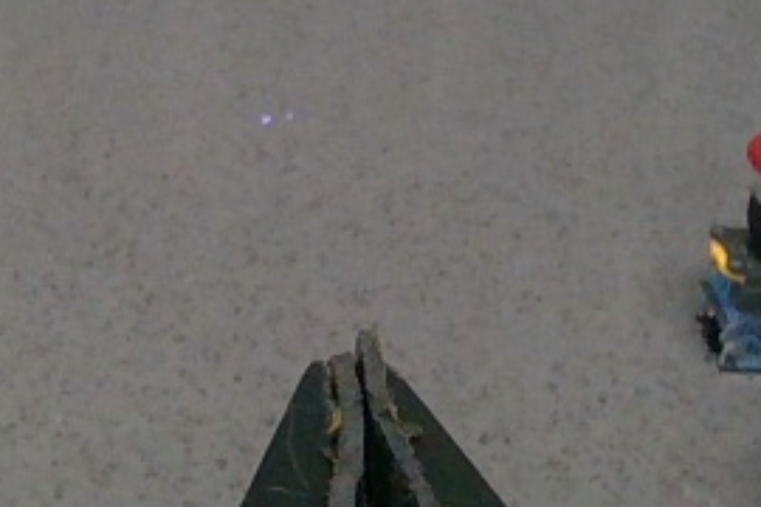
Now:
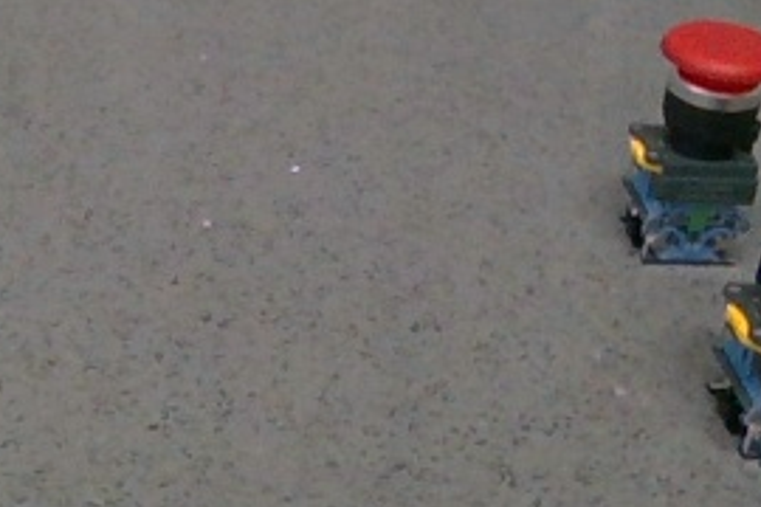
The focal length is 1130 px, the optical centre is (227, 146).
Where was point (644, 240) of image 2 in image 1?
[722, 347]
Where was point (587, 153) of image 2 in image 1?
[661, 240]
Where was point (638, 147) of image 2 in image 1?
[719, 253]
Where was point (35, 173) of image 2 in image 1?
[96, 248]
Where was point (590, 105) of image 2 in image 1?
[664, 184]
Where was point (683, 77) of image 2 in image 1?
out of view
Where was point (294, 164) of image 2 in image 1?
[359, 245]
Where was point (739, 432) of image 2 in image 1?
out of view
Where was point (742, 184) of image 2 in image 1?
out of view
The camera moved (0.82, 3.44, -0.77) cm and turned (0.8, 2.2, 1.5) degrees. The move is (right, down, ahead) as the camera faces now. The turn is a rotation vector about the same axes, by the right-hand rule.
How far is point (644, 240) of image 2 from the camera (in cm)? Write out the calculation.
Match in image 1: (722, 347)
Lens distortion: small
With the camera's turn undone = (722, 347) rotated by (-0.8, -2.2, -1.5) degrees = (677, 348)
Parallax in y = 348 - 240 = 108 px
Pixels from centre = 348 - 146 = 202 px
Depth = (focal length * move down - pixels from centre * move ahead) / parallax = (1130 * 3.44 - 202 * (-0.77)) / 108 = (3887.2 - (-155.54)) / 108 = 4042.74 / 108 = 37.4 cm
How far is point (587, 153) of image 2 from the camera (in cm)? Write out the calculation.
Match in image 1: (661, 240)
Lens distortion: small
With the camera's turn undone = (661, 240) rotated by (-0.8, -2.2, -1.5) degrees = (615, 244)
Parallax in y = 244 - 153 = 91 px
Pixels from centre = 244 - 146 = 98 px
Depth = (focal length * move down - pixels from centre * move ahead) / parallax = (1130 * 3.44 - 98 * (-0.77)) / 91 = (3887.2 - (-75.46)) / 91 = 3962.66 / 91 = 43.5 cm
